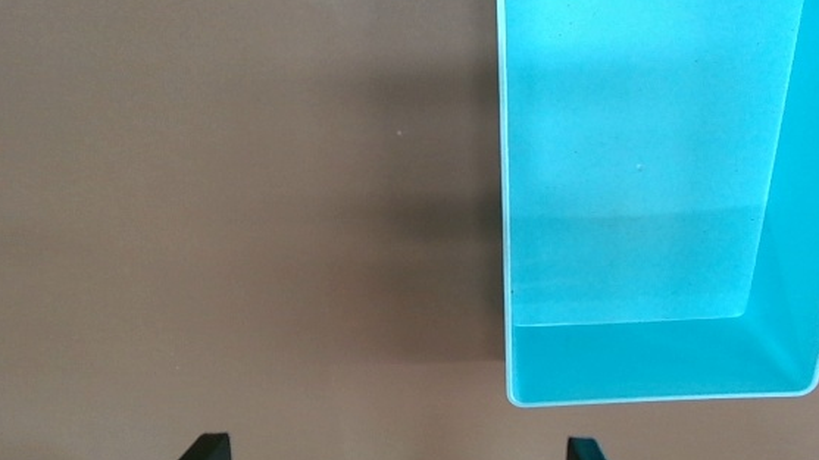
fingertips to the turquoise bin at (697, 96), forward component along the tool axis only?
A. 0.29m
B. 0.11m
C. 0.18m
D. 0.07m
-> A
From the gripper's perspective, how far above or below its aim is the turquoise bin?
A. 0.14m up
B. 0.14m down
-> A
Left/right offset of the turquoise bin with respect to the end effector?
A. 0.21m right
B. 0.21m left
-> A
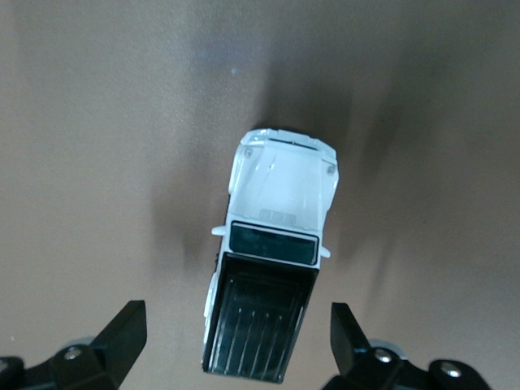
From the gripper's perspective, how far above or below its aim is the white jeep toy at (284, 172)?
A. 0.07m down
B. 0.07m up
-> B
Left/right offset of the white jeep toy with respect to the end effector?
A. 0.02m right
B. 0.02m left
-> A
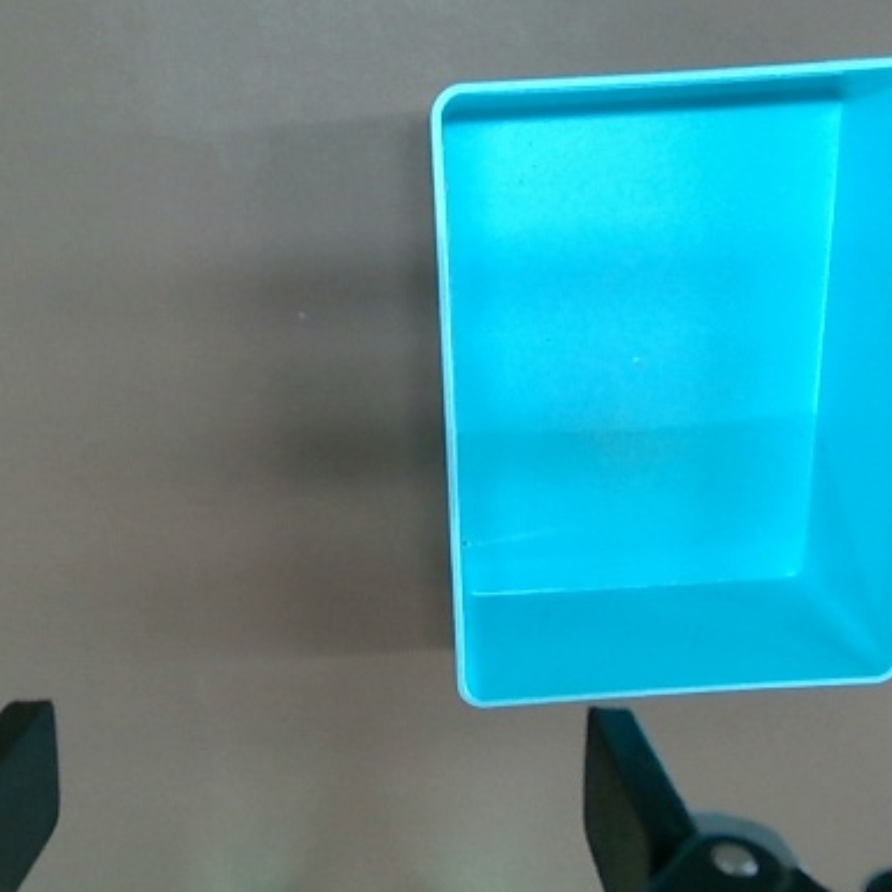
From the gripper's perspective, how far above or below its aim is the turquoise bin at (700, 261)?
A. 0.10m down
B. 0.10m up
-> B
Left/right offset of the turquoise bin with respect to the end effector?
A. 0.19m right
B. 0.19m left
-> A
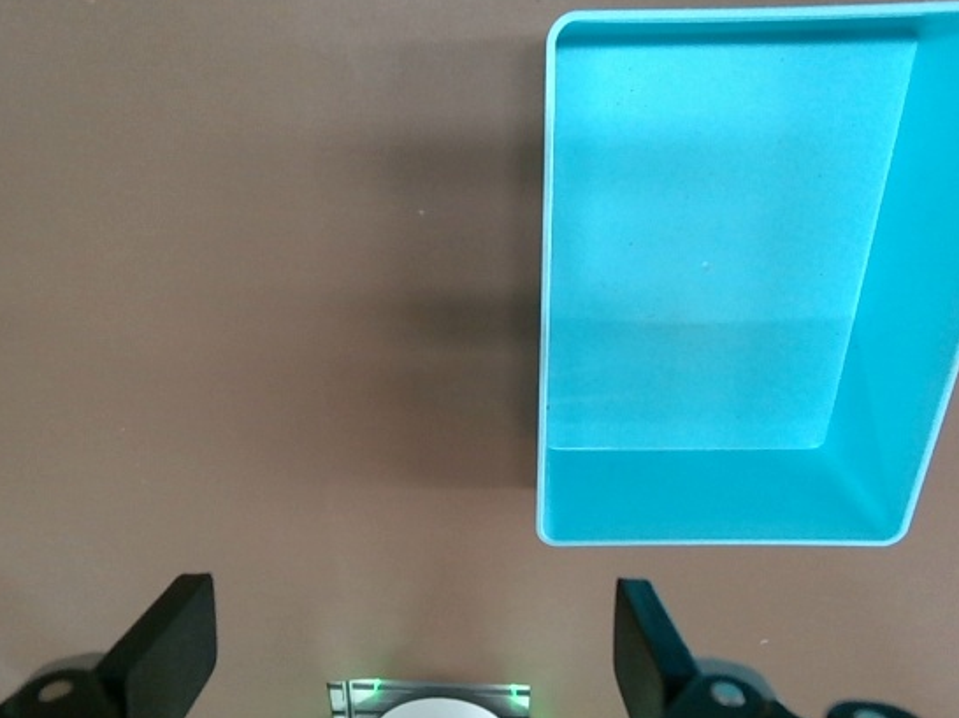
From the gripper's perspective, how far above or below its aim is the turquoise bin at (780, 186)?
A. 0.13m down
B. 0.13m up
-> B
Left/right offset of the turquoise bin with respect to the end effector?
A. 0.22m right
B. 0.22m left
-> A
